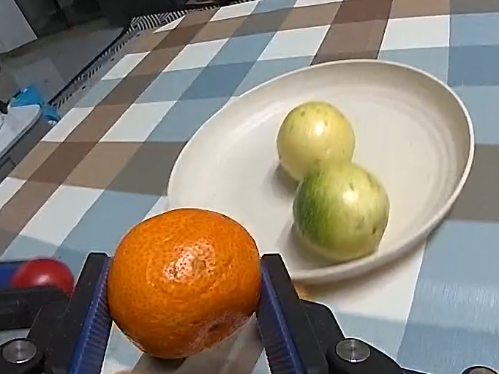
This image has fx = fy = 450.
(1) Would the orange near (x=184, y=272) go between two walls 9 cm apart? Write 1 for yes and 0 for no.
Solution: 1
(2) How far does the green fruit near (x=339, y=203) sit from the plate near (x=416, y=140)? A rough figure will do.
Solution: approximately 11 cm
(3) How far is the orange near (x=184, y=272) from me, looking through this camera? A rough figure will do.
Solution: approximately 10 cm
